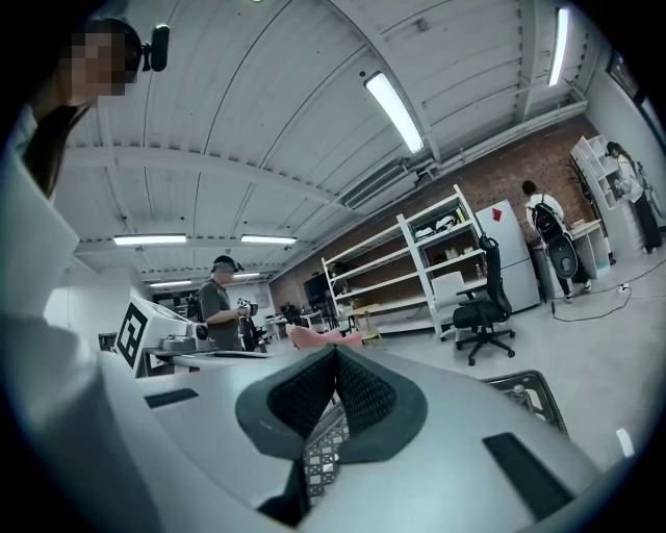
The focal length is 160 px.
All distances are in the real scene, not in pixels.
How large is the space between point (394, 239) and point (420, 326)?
1751 millimetres

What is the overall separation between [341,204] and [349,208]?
0.21 metres

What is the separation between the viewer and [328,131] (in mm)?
1558

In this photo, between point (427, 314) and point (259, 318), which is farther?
point (259, 318)

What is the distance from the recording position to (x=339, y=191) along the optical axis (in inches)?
110.64

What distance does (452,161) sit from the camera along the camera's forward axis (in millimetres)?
1939

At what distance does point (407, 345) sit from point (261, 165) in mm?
3298

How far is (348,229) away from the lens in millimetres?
3854

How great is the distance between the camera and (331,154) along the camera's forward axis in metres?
1.93

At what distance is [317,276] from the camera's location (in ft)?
13.85

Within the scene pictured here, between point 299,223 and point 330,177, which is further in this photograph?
point 299,223

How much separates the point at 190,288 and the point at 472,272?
7.61m

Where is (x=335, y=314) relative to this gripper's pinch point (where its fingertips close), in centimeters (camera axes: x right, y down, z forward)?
(1.4, 115.8, 381.6)

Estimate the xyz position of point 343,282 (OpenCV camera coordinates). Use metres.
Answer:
(0.213, 0.371, 3.848)

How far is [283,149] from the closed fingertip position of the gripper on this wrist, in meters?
2.26

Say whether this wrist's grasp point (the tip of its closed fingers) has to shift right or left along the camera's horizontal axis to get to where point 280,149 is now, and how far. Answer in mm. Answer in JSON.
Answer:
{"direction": "left", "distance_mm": 676}

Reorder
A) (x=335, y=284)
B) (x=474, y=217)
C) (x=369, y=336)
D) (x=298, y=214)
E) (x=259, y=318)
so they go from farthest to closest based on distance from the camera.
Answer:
(x=259, y=318) → (x=335, y=284) → (x=298, y=214) → (x=369, y=336) → (x=474, y=217)

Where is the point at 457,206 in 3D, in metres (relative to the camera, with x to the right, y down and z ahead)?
(2.104, -1.054, 2.209)

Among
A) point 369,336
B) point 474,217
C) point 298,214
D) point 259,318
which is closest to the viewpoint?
point 474,217

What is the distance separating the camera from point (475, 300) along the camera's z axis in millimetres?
1060

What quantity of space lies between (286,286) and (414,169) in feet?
16.14

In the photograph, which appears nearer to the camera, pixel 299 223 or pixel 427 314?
pixel 427 314

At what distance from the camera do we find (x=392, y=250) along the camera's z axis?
316.2 cm

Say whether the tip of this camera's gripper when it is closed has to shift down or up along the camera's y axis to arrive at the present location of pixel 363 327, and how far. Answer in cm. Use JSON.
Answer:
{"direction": "down", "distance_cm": 123.4}

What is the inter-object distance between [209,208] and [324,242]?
2921 millimetres

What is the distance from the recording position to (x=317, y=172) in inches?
86.65

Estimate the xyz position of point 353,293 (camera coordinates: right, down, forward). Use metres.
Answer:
(0.369, 0.523, 3.187)
